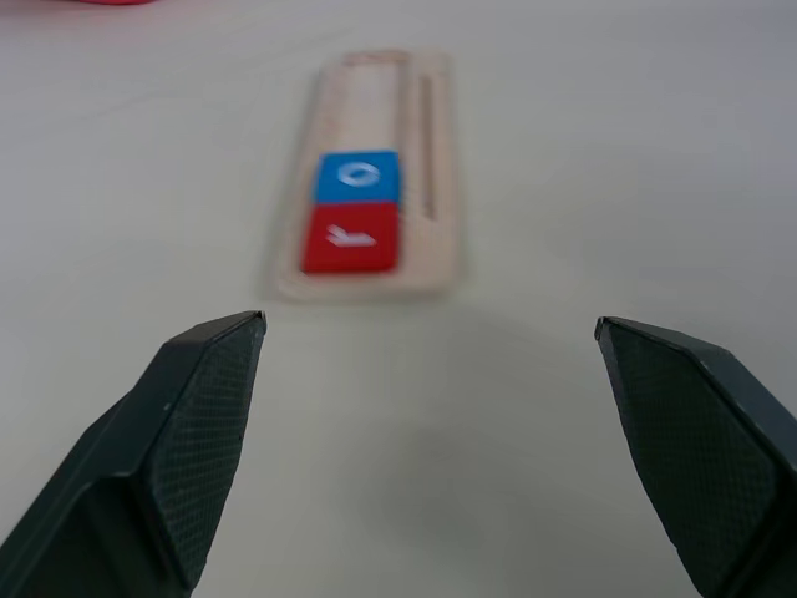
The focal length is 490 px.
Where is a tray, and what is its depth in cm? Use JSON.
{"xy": [372, 99], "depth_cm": 23.8}
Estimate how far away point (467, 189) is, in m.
0.19
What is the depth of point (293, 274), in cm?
16.7
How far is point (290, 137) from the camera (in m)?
0.22
